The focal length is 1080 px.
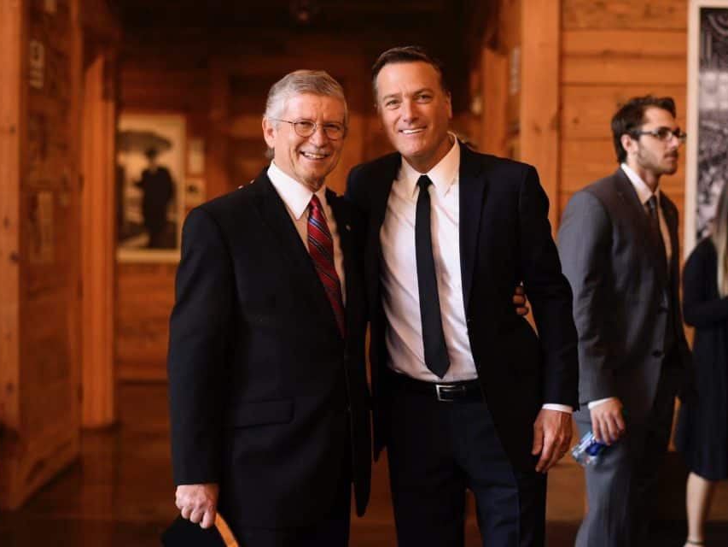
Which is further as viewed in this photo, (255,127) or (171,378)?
(255,127)

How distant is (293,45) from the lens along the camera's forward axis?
8.89m

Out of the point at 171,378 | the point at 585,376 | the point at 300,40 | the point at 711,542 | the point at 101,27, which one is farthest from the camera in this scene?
the point at 300,40

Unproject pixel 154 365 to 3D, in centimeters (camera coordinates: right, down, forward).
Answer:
(-176, 77, 908)

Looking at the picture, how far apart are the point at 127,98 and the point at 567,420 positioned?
282 inches

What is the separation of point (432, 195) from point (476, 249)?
0.19 meters

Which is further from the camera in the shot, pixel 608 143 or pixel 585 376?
pixel 608 143

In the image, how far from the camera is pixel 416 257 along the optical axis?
8.39 ft

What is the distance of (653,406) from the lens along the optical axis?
3.22m

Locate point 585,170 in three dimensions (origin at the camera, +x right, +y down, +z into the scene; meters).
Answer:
(0.99, -0.46, 4.80)

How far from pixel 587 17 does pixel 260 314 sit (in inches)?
118

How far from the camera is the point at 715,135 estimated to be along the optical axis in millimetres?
4928

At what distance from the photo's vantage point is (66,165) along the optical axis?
580 cm

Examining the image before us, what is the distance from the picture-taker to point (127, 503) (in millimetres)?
5177

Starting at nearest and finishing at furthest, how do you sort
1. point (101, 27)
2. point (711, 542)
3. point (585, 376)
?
point (585, 376)
point (711, 542)
point (101, 27)

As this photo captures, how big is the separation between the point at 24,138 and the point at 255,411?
317 cm

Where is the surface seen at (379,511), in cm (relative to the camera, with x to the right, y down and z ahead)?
(7, 113, 516)

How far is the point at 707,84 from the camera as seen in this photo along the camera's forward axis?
4900 mm

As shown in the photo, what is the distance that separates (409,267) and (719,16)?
2.99m

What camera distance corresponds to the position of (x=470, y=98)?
8232mm

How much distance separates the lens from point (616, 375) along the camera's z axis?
10.6ft

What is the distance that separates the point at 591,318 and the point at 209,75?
6.37 meters

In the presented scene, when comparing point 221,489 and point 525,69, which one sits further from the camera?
point 525,69
